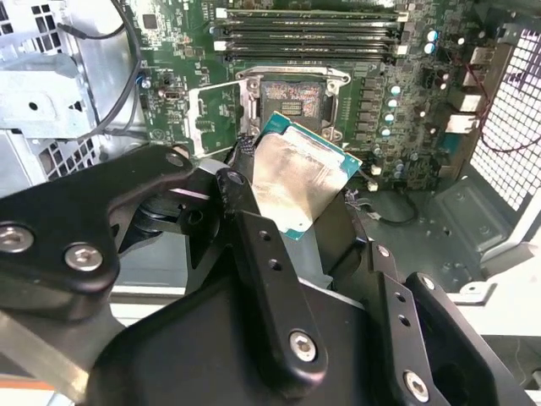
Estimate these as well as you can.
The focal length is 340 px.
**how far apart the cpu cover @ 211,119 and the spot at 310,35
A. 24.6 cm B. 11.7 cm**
B. 11.7 cm

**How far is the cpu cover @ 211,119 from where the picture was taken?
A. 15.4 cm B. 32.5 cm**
B. 32.5 cm

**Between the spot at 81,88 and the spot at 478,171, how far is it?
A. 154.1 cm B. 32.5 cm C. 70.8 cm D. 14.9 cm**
B. 32.5 cm

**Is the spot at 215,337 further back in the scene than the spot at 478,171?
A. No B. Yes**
A. No

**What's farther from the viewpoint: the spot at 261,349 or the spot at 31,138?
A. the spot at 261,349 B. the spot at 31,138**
B. the spot at 31,138

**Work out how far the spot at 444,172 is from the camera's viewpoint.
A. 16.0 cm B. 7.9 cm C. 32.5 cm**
C. 32.5 cm

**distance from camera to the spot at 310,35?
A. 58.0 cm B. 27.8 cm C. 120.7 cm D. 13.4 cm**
B. 27.8 cm

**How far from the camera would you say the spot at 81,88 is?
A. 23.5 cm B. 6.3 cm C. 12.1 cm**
A. 23.5 cm

